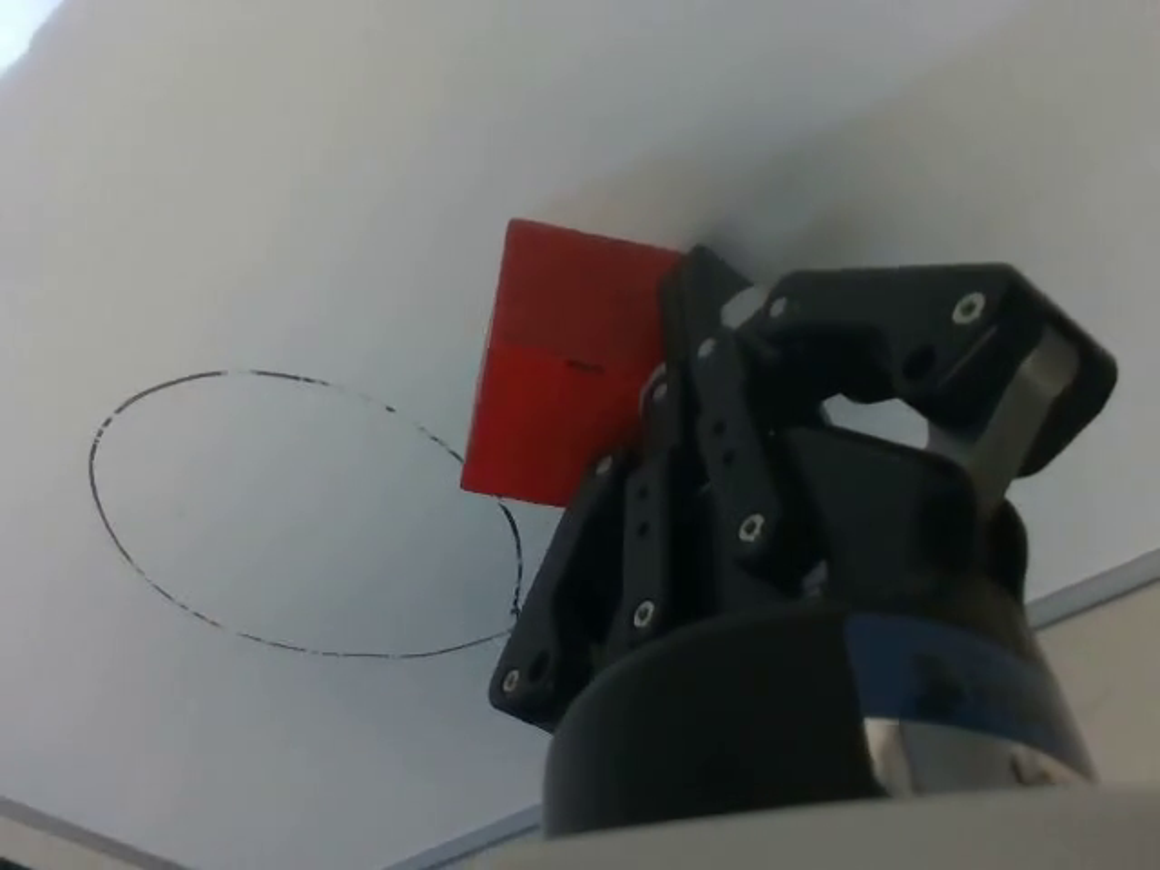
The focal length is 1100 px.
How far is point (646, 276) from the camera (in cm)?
26.3
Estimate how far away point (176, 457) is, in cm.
34.3
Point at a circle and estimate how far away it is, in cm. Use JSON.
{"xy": [290, 517], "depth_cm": 36.2}
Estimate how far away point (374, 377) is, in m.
0.315
